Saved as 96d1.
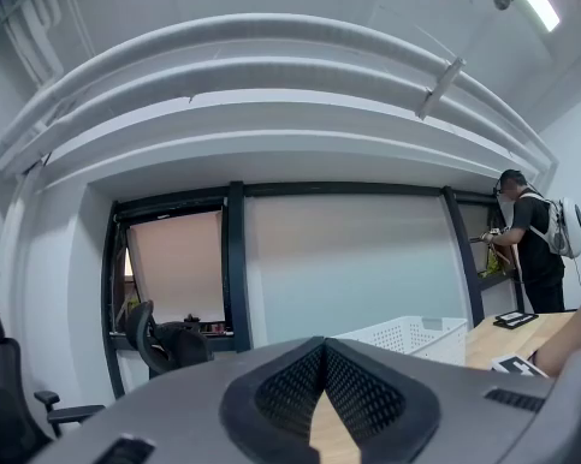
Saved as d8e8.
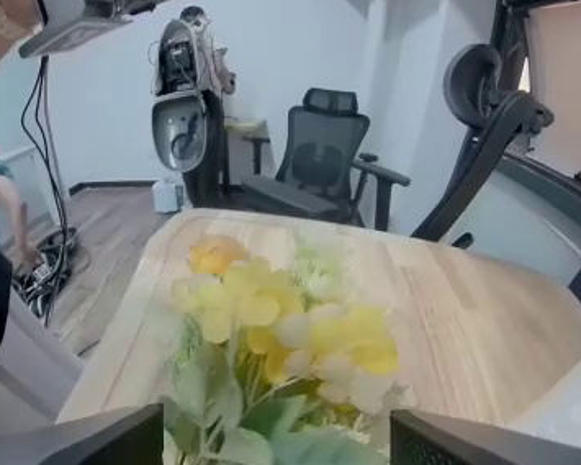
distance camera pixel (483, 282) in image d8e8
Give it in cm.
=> 32.0
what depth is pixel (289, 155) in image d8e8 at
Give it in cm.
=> 164.4
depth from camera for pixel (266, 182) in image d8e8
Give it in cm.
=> 59.1
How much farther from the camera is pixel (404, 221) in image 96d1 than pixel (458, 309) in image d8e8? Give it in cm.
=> 88.3
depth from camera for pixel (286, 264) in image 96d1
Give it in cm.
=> 103.8
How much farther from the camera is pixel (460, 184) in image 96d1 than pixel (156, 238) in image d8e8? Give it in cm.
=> 82.0
